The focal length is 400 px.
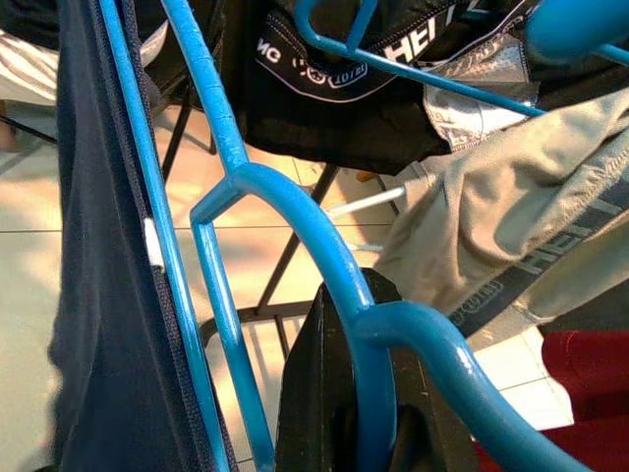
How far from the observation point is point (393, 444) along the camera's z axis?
0.062 meters

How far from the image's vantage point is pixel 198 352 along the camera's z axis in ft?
0.373

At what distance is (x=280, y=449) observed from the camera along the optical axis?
6.2cm

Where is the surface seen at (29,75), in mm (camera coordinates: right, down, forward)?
(-430, -235, 592)

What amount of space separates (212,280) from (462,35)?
0.315 metres

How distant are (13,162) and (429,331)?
114.4 centimetres

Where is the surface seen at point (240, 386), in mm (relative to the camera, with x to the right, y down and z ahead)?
(-18, 38, 95)

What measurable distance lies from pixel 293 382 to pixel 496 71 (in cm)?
35.6

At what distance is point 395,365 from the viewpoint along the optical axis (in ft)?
0.219

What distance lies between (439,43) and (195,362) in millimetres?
325

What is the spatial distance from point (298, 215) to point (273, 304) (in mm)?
847

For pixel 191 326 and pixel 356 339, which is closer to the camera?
pixel 356 339

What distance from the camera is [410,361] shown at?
68 mm

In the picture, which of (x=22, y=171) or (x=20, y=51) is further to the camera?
(x=22, y=171)

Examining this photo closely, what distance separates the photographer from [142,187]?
122 millimetres

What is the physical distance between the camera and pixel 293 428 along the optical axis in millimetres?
63

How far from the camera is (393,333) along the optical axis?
0.057 metres

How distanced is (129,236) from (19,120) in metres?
1.050

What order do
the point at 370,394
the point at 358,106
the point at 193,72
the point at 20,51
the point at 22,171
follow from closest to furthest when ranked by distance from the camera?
the point at 370,394 < the point at 193,72 < the point at 358,106 < the point at 20,51 < the point at 22,171

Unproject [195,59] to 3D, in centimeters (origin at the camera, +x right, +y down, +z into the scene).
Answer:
(-3.0, -4.3, 9.8)

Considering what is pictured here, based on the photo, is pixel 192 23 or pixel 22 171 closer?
pixel 192 23

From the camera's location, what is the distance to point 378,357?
6.2 centimetres

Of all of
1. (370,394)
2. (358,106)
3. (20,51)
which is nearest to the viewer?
(370,394)
